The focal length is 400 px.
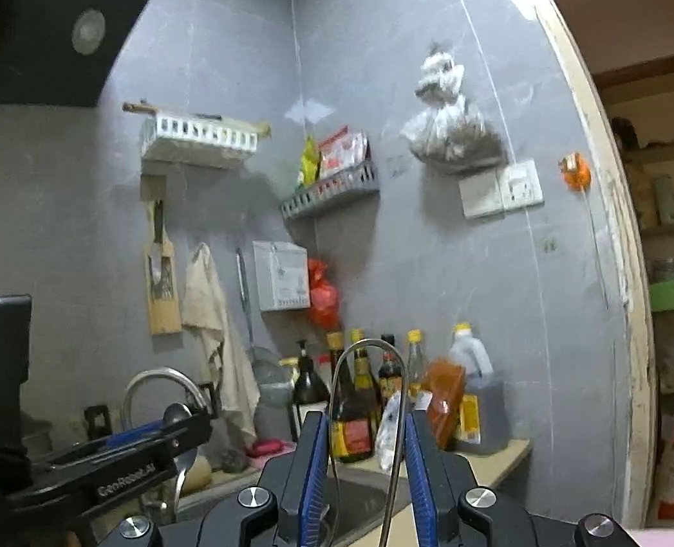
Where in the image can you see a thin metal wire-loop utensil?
[365, 406]

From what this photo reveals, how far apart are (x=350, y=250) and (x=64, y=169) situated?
0.721 metres

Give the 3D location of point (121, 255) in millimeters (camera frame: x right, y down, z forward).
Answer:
(-441, -48, 729)

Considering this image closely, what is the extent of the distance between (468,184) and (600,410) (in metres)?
0.522

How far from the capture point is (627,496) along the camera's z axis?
516 mm

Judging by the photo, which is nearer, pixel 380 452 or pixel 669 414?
pixel 380 452

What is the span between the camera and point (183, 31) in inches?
35.91

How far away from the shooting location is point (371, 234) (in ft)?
3.205

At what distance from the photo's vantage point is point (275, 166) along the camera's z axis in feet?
3.486

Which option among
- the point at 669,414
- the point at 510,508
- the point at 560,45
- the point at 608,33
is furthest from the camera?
the point at 608,33

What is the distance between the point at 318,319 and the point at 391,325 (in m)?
0.185

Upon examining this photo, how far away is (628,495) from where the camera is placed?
0.516 m

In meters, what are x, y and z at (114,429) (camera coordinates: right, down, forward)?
(-0.439, 0.286, 0.638)

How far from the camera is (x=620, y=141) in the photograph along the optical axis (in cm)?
150.6

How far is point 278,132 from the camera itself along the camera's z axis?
1.095m

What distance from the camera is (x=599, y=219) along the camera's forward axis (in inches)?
23.75

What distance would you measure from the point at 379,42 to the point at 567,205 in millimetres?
676
